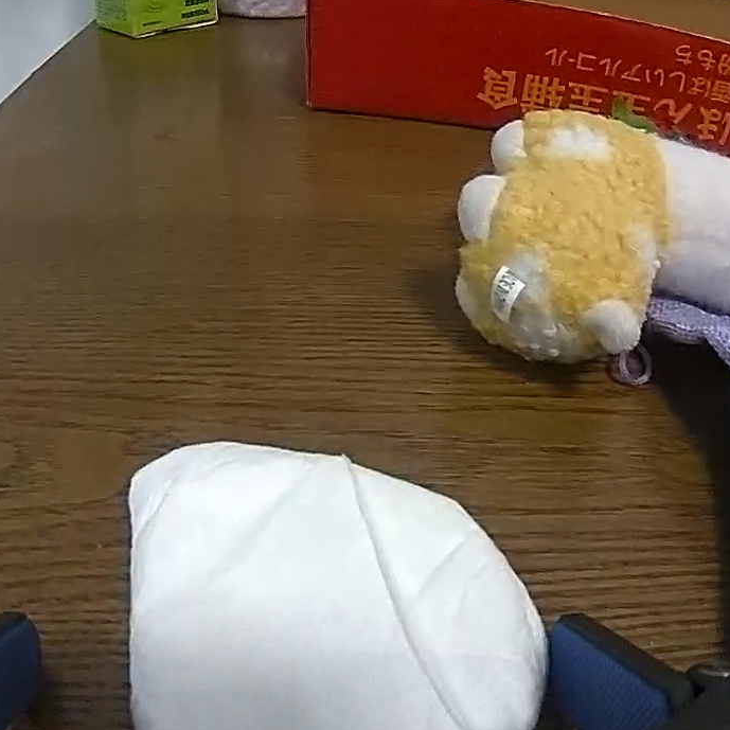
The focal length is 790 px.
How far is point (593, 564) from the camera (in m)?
0.174
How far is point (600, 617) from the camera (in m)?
0.163
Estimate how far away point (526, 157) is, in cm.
22.8
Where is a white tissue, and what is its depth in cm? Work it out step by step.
Position in the image: (338, 655)
Edges: (131, 636), (544, 662)
Size in the image = sqrt((544 - 131)**2 + (662 - 636)**2) = 414 px
Actual size ~ 7.5 cm
Distance = focal length * actual size / size in the image = 790 * 7.5 / 414 = 14.3 cm
